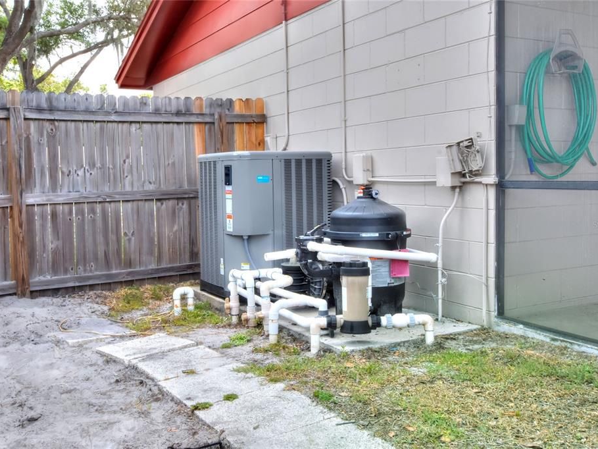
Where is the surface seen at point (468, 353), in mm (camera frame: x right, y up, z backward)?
(1146, -873, -4253)

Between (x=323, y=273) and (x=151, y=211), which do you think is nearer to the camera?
(x=323, y=273)

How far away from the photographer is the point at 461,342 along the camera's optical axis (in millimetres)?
4597

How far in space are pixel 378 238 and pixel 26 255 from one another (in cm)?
388

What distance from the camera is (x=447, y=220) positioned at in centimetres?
524

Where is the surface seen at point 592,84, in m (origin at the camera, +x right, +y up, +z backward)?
(2.02, 0.96, -4.35)

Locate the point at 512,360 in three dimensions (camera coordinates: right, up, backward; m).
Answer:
(1.39, -0.89, -4.11)

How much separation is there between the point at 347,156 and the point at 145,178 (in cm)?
243

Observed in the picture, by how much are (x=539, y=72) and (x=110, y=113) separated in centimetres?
455

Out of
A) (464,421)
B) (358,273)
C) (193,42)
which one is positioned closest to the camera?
(464,421)

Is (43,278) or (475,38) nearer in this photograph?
(475,38)

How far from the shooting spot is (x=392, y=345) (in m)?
4.53

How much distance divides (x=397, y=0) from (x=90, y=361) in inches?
158

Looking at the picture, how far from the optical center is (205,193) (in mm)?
6535

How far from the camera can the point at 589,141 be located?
14.4 ft

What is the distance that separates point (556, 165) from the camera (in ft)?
15.0

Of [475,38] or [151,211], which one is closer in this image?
[475,38]

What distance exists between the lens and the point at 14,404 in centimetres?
387

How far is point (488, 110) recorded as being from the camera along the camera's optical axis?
481 cm

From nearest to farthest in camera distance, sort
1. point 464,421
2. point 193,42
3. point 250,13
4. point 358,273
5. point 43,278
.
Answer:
point 464,421 → point 358,273 → point 43,278 → point 250,13 → point 193,42

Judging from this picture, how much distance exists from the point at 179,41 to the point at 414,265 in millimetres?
6892

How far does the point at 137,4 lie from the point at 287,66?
1124 centimetres

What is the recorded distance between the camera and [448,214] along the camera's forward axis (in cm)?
513
